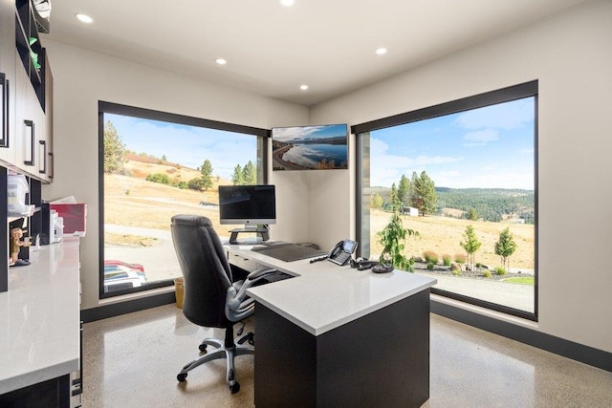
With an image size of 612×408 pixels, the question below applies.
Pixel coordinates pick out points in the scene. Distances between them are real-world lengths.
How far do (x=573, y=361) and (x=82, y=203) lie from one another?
15.5 ft

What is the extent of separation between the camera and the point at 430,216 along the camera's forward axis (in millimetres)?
3395

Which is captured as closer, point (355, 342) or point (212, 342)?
point (355, 342)

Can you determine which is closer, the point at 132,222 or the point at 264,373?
the point at 264,373

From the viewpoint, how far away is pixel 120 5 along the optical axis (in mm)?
2242

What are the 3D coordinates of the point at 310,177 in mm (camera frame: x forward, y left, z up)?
(4746, -74, 459)

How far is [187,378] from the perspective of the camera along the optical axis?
6.70 ft

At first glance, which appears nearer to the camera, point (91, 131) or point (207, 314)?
point (207, 314)

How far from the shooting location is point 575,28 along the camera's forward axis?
2238mm

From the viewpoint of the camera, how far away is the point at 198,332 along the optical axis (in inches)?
108

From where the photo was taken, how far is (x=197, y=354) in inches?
93.1

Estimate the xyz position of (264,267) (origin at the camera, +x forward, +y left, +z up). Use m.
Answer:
(2.38, 0.36, -0.54)

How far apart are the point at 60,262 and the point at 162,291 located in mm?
1769

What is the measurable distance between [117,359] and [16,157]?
1825 millimetres

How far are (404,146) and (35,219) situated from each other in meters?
3.92

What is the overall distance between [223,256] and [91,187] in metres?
2.11

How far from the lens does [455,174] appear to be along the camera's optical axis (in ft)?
10.4

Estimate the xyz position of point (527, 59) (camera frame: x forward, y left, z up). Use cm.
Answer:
(249, -199, 130)

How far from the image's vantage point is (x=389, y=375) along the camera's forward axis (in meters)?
1.45

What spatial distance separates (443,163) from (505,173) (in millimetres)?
650

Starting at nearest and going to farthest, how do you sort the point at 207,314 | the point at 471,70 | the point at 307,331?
the point at 307,331
the point at 207,314
the point at 471,70

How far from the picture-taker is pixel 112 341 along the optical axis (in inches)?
100

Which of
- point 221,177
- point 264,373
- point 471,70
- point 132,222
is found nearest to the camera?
point 264,373
